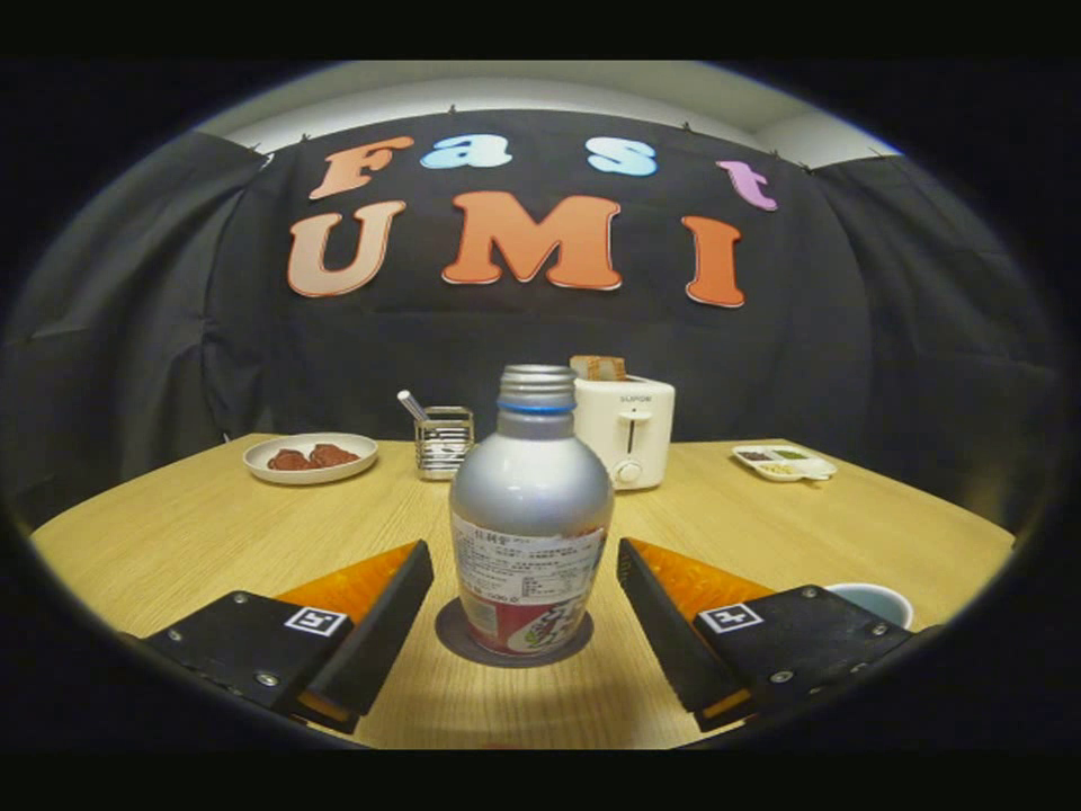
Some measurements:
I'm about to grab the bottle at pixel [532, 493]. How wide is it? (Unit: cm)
I'd say 6.6 centimetres.
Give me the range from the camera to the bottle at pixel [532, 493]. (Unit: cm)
I'd estimate 13.3 centimetres.
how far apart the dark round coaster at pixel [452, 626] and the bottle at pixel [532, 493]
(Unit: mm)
About 136 millimetres apart.
